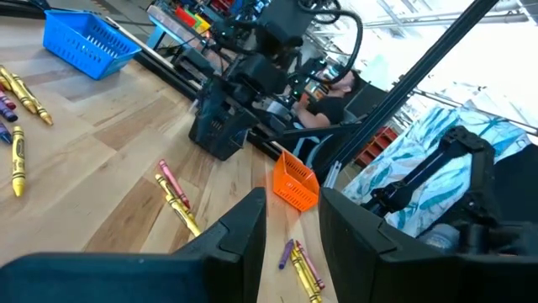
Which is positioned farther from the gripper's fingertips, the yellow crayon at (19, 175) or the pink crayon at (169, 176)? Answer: The pink crayon.
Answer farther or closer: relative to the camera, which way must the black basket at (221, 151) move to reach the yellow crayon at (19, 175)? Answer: Closer.
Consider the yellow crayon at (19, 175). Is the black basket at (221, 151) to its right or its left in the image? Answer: Right.
